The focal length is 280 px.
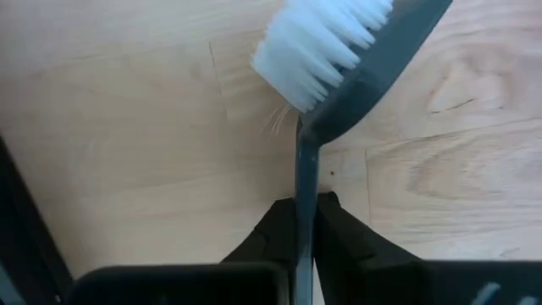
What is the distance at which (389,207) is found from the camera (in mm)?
106

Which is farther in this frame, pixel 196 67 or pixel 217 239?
pixel 217 239

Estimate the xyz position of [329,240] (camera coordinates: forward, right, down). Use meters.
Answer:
(0.075, 0.015, 0.023)

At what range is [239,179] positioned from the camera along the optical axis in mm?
100

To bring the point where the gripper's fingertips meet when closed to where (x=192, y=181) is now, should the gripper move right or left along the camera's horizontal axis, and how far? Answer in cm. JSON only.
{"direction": "left", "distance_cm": 3.9}

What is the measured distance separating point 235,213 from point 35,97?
76mm

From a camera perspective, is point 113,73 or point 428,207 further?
point 428,207

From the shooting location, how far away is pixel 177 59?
85 millimetres

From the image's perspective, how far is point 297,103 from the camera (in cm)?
7.5

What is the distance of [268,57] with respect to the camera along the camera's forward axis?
0.072 m

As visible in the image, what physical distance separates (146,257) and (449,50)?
0.431 ft

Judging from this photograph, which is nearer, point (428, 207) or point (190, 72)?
point (190, 72)

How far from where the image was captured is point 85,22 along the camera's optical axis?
81 millimetres

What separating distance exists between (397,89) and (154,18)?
8.0cm

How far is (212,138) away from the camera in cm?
9.4

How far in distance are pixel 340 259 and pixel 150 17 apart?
8.6 cm

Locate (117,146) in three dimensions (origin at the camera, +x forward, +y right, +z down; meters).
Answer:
(0.093, -0.053, -0.003)

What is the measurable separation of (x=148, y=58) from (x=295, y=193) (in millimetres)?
63

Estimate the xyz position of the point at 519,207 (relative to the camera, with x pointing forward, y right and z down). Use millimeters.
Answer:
(109, 99, 21)

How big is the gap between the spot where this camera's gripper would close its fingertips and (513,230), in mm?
91

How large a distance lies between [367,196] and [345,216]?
0.026 m

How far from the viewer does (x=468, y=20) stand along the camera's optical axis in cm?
8.6

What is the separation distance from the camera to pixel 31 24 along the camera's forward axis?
0.080m

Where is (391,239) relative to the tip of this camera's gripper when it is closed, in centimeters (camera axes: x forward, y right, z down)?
(0.1, 3.8, 1.5)

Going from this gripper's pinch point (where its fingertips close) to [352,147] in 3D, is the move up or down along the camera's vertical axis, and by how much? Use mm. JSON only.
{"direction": "up", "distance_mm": 22}
